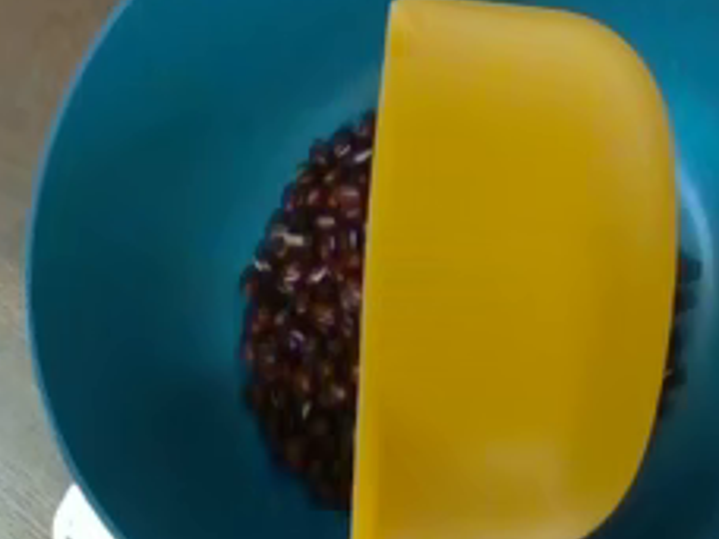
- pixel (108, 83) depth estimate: 23.5 cm
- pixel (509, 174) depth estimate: 10.6 cm
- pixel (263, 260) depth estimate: 27.3 cm
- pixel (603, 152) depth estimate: 10.9 cm
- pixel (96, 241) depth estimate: 23.9 cm
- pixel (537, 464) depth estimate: 10.4 cm
